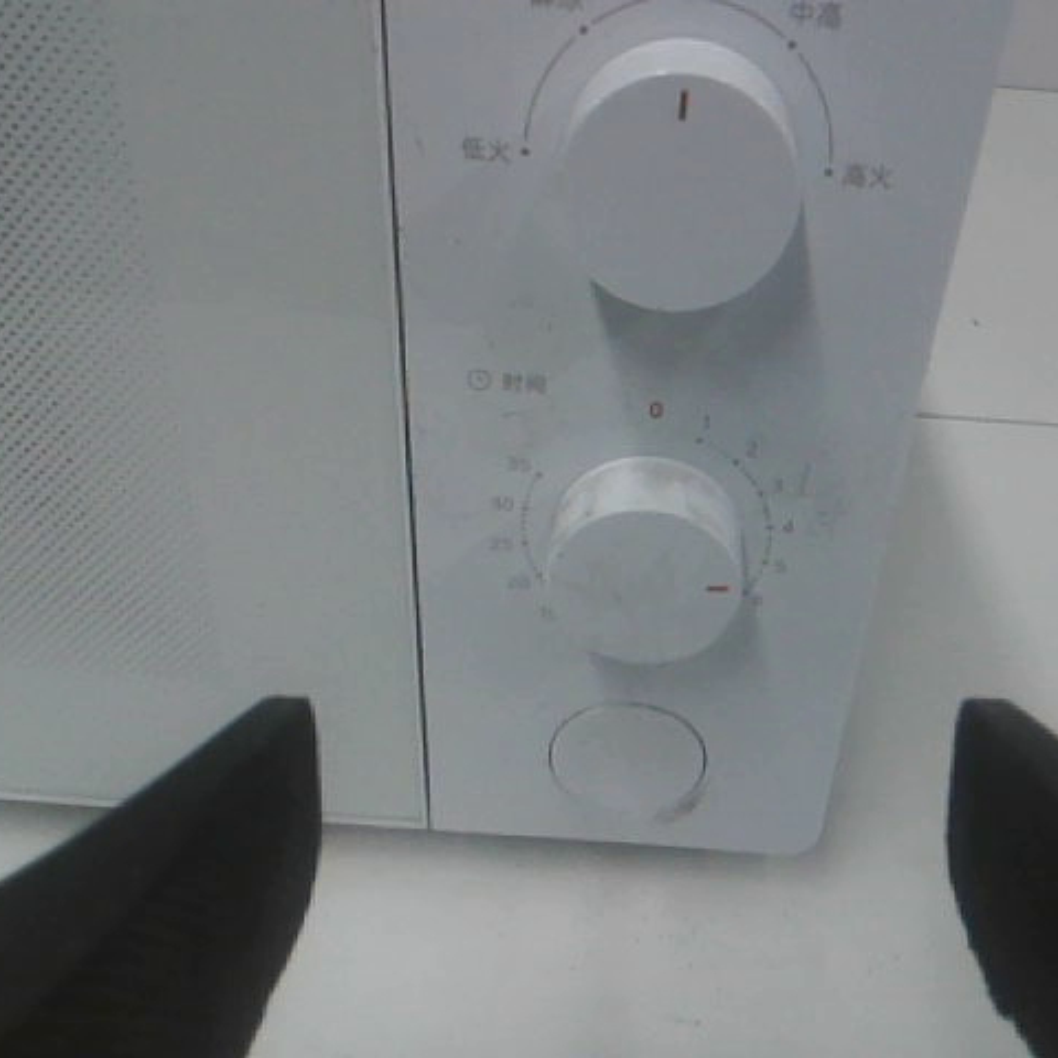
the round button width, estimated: 36 millimetres
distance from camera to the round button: 251 millimetres
